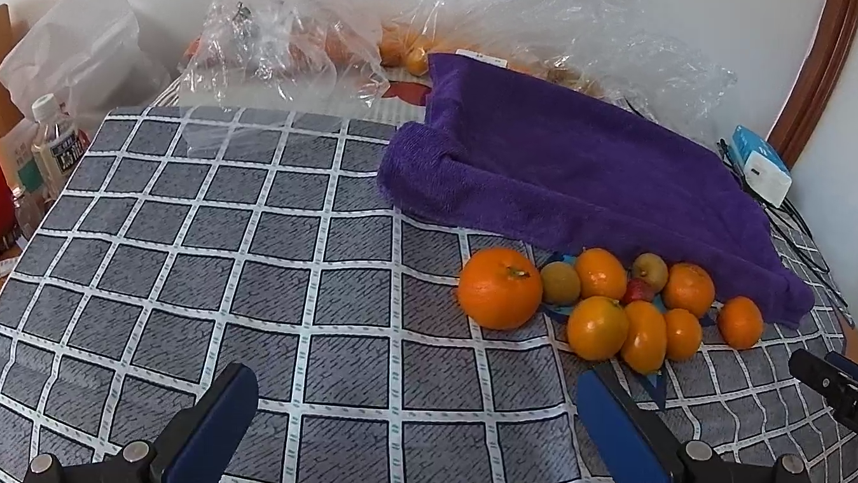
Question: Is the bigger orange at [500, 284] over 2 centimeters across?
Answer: yes

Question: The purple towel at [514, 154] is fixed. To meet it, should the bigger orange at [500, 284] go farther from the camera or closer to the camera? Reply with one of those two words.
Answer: farther

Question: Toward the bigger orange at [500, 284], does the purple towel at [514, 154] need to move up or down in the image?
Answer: down

